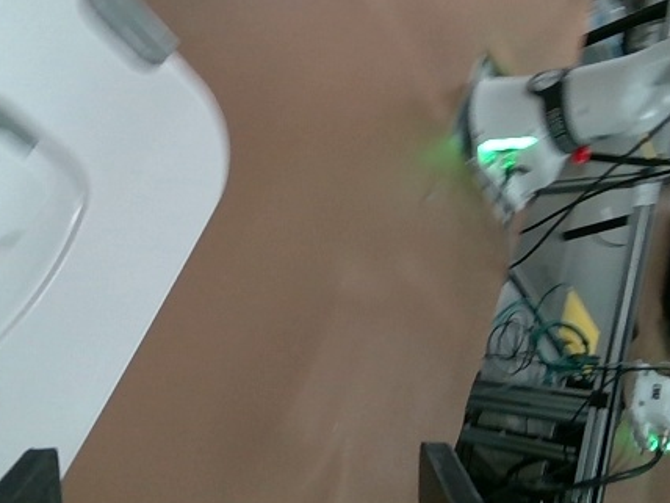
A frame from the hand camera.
Q: which one closer to camera, the spot at pixel (160, 428) or the box lid seen at (88, 126)?
A: the box lid seen at (88, 126)
Q: Estimate depth: the spot at pixel (144, 345).
A: 53.5 cm
Q: If I'm looking through this camera, how far away is the spot at pixel (191, 273)?
A: 57.5 cm
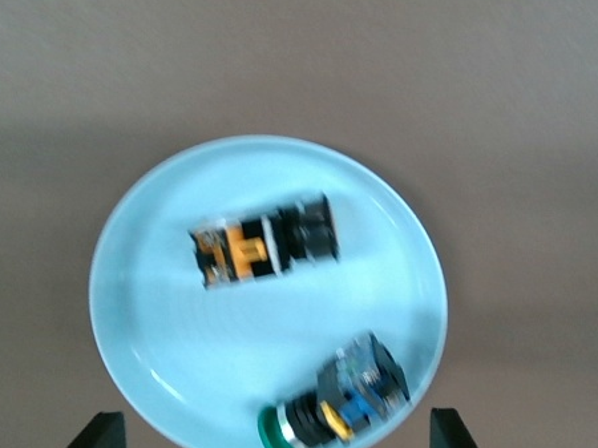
Q: which one closer to camera, the orange switch seen at (258, 246) or the dish seen at (162, 326)?
A: the orange switch
Q: Estimate depth: the spot at pixel (92, 168).
A: 27.6 cm
Q: If I'm looking through this camera, how far away is the spot at pixel (368, 318)?
A: 28.2 cm
